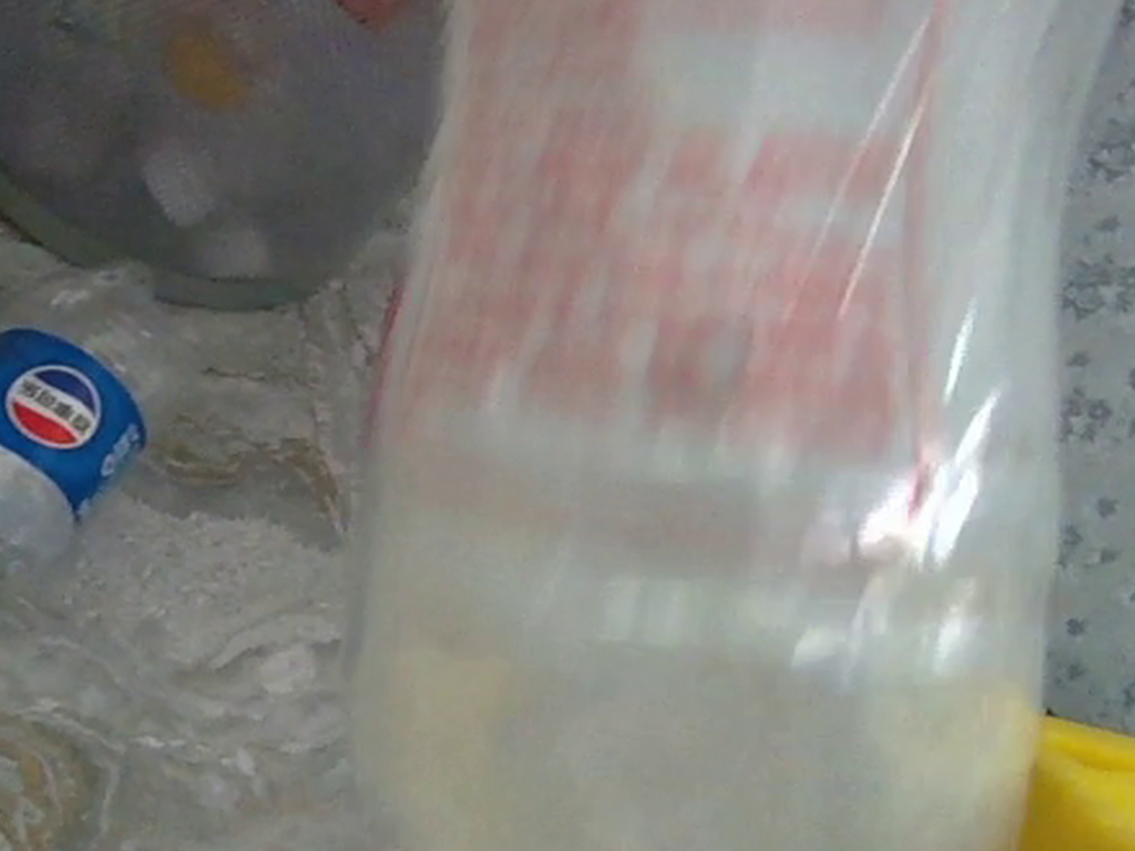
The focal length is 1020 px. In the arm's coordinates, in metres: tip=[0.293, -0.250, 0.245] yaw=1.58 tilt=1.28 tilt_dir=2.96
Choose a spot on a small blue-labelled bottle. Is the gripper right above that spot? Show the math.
Small blue-labelled bottle: pixel (1, 478)
Going straight down, the gripper lands at: (439, 769)
Gap right in the image ≈ -0.037 m
Gap up in the image ≈ 0.136 m
Image right, in the arm's axes = (cos(yaw), sin(yaw)) = (cos(1.58), sin(1.58)) = (-0.009, 1.000)
Image up, in the arm's axes = (-sin(yaw), cos(yaw)) = (-1.000, -0.009)
Move = gap right × image right + gap up × image up = -0.037 × (-0.009, 1.000) + 0.136 × (-1.000, -0.009) = (-0.136, -0.038) m
Goal = tip + move = (0.293, -0.250) + (-0.136, -0.038) = (0.157, -0.288) m
Distance to move = √((-0.136)² + (-0.038)²) = 0.141 m
Lined up (within 0.02 m)? 0.141 ≥ 0.02, so no
